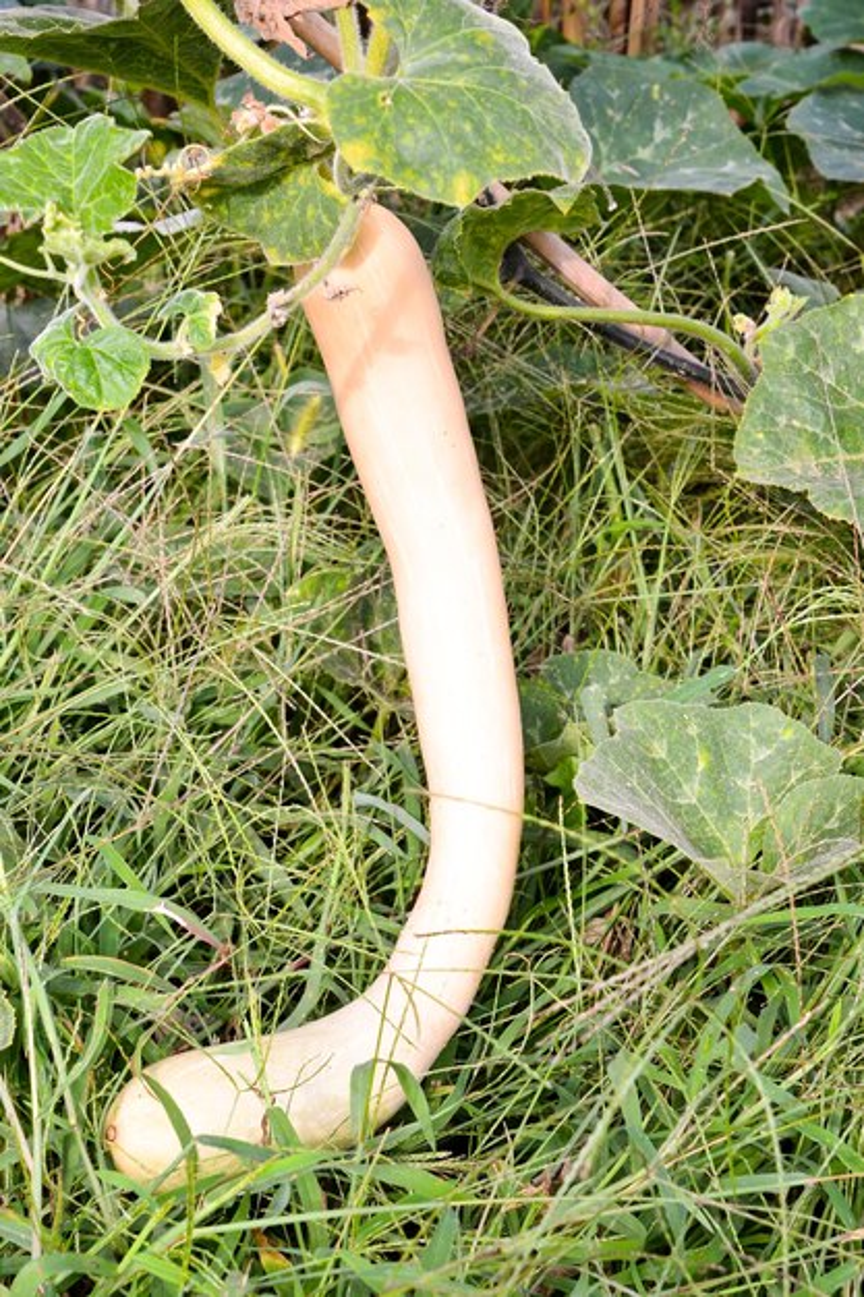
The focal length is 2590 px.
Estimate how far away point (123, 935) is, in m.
1.530
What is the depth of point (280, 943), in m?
1.517
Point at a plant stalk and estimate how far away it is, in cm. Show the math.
Position in the image: (639, 320)
Edge pixels: (498, 293), (746, 357)
Size in pixels = sqrt((746 - 498)^2 + (357 - 293)^2) = 256 px
Real size: about 16.0 cm
Distance from the camera = focal length * real size / size in pixels = 2590 * 16.0 / 256 = 161.9 cm
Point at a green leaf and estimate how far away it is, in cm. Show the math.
Position in the image: (703, 777)
Edge pixels: (579, 771), (833, 773)
Size in pixels = sqrt((833 - 579)^2 + (773 - 771)^2) = 254 px
Real size: about 14.2 cm
Distance from the camera = focal length * real size / size in pixels = 2590 * 14.2 / 254 = 144.8 cm
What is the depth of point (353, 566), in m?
1.725
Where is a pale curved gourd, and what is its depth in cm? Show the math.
Position in the image: (454, 736)
Edge pixels: (330, 1142), (413, 239)
Size in pixels = sqrt((413 - 330)^2 + (1142 - 239)^2) = 907 px
Real size: about 51.4 cm
Distance from the camera = focal length * real size / size in pixels = 2590 * 51.4 / 907 = 146.8 cm
